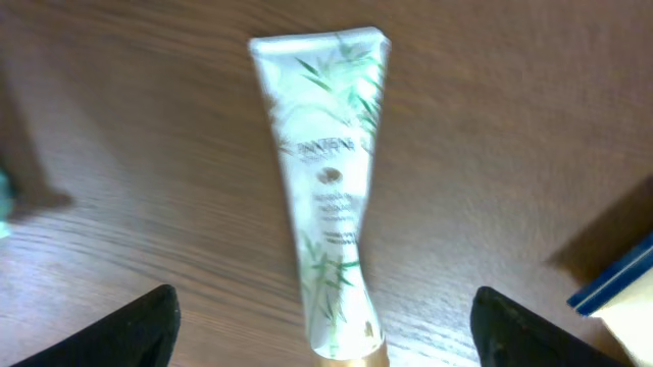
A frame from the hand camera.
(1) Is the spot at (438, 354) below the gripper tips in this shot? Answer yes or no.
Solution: Yes.
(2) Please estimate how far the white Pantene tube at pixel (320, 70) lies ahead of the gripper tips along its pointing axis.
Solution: I'd say 14.4cm.
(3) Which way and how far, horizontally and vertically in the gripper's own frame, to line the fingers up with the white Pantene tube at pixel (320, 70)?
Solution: Shift 0.3cm left and 4.9cm up.
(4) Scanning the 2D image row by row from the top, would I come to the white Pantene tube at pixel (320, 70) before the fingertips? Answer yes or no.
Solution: Yes.
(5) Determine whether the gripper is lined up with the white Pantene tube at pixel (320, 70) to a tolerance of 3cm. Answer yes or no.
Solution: No.
